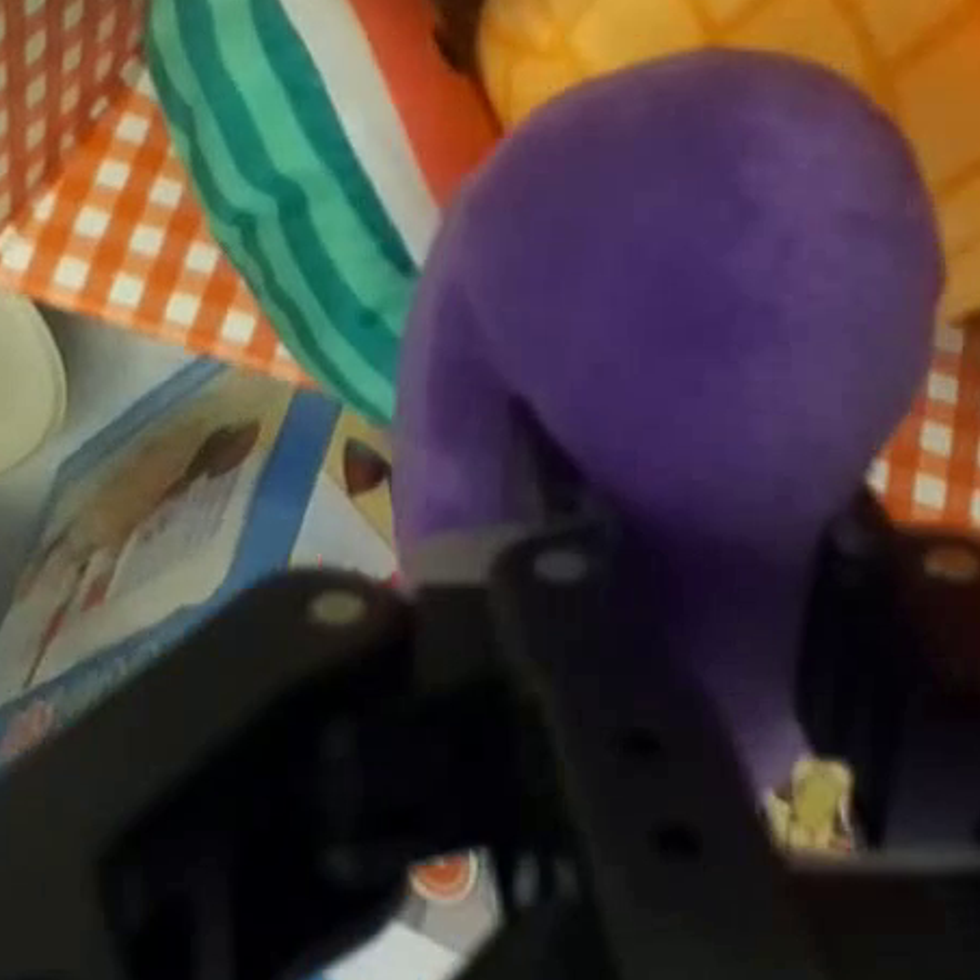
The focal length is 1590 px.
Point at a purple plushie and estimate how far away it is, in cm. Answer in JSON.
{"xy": [669, 323], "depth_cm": 13.7}
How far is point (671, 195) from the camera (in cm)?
14.0
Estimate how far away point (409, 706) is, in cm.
12.0
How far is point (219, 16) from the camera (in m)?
0.251
